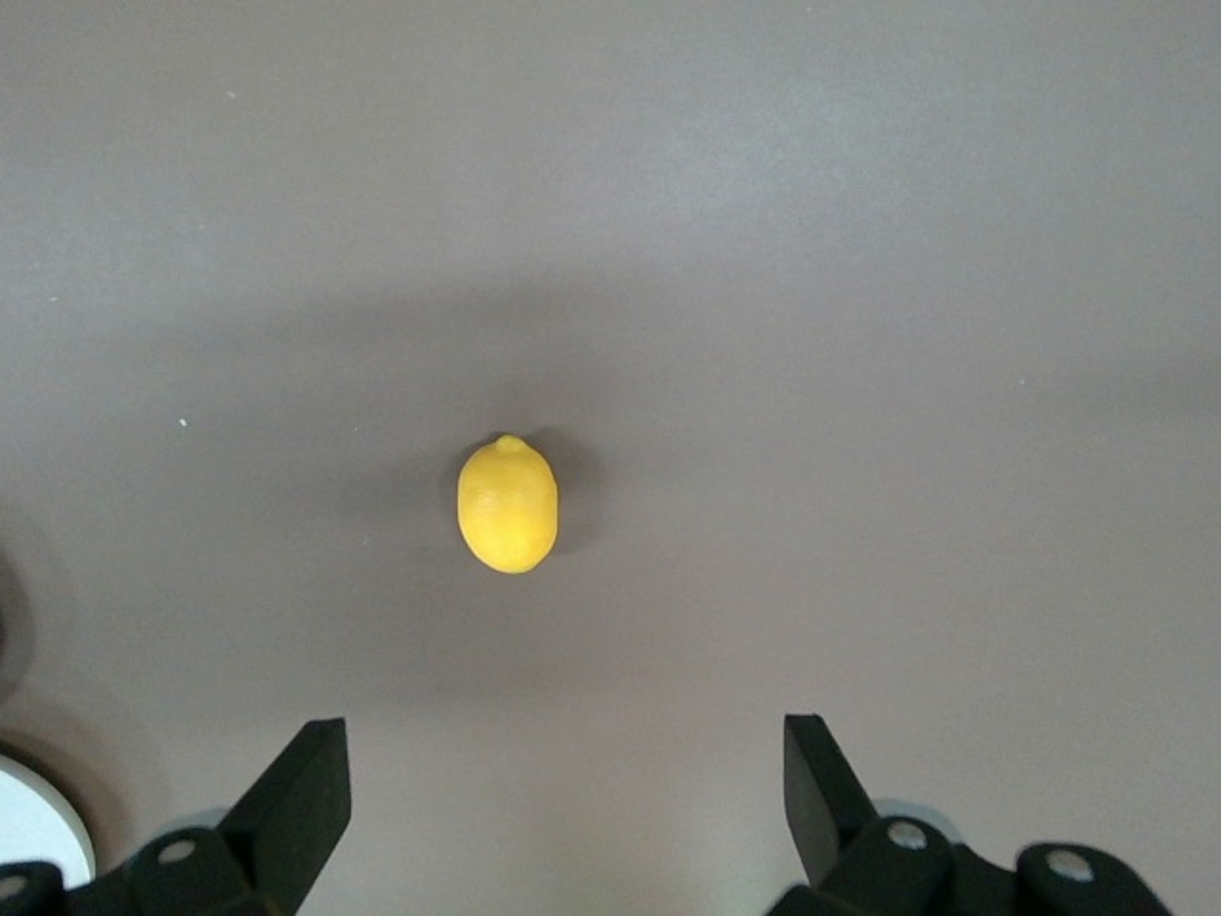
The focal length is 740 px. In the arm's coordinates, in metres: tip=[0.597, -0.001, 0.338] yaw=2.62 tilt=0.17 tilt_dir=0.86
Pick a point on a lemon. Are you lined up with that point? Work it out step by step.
Lemon: pixel (506, 485)
Going straight down, the gripper lands at: (610, 404)
Gap right in the image ≈ -0.062 m
Gap up in the image ≈ -0.038 m
Image right, in the arm's axes = (cos(yaw), sin(yaw)) = (cos(2.62), sin(2.62)) = (-0.867, 0.498)
Image up, in the arm's axes = (-sin(yaw), cos(yaw)) = (-0.498, -0.867)
Move = gap right * image right + gap up * image up = -0.062 * (-0.867, 0.498) + (-0.038) * (-0.498, -0.867) = (0.073, 0.002) m
Target = tip + move = (0.597, -0.001) + (0.073, 0.002) = (0.670, 0.001) m
Length of the move = sqrt(0.073^2 + 0.002^2) = 0.073 m
Lined up (within 0.02 m)? 0.073 >= 0.02, so no
